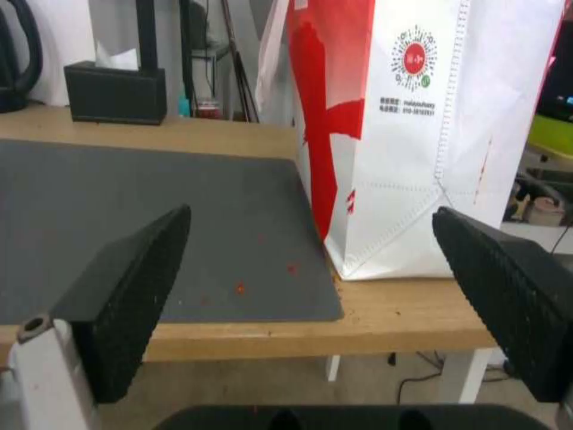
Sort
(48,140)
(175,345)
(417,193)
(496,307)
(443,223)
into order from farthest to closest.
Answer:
(48,140) > (417,193) > (175,345) > (443,223) > (496,307)

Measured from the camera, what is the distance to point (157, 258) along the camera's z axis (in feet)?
0.301

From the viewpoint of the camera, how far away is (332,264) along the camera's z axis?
1.187 ft

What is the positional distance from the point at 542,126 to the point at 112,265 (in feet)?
4.419

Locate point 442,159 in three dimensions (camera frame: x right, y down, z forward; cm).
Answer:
(15.9, -4.3, 29.7)

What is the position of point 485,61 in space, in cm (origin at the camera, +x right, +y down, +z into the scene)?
(18.7, -10.9, 27.2)

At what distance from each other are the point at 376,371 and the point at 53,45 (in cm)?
144.3

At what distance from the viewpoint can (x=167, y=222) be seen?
100mm

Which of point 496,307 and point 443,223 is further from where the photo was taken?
point 443,223

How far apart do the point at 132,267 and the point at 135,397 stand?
3.870ft

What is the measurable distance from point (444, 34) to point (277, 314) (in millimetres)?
255

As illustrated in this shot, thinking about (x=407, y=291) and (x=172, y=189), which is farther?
(x=172, y=189)

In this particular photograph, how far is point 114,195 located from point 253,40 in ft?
8.136

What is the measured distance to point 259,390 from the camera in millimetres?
1138

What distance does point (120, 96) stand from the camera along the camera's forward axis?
2.255 ft

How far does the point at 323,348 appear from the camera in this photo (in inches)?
11.16

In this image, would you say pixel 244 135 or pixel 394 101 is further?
pixel 244 135

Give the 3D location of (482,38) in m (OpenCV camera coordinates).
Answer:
(0.180, -0.123, 0.267)

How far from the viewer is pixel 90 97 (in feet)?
2.197

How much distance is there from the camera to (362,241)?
12.79 inches

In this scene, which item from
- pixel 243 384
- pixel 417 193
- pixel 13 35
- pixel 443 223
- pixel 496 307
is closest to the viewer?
pixel 496 307

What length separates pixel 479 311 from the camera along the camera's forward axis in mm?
96

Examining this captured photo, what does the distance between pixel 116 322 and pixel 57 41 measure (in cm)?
90.4
